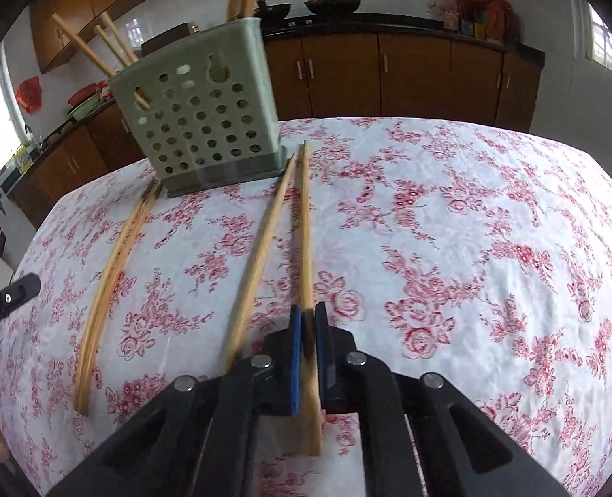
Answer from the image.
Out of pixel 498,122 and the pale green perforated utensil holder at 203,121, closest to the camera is the pale green perforated utensil holder at 203,121.
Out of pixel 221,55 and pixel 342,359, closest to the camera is pixel 342,359.
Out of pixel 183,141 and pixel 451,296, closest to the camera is pixel 451,296.
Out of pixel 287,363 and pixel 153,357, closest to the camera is pixel 287,363.
